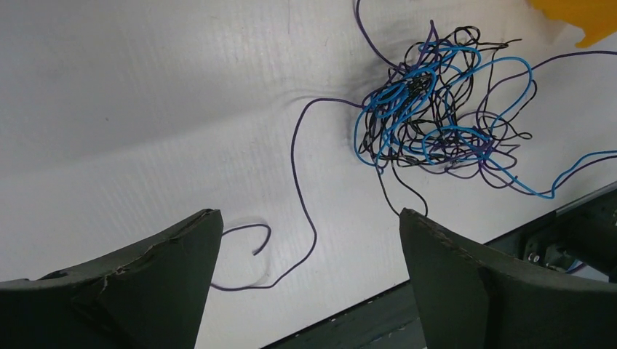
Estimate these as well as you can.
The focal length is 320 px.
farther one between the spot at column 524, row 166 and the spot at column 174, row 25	the spot at column 524, row 166
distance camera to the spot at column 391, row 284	343 millimetres
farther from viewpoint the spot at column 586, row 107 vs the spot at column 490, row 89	the spot at column 586, row 107
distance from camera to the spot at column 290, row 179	247 millimetres
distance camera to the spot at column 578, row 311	48 millimetres
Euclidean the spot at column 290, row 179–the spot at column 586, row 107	353 millimetres
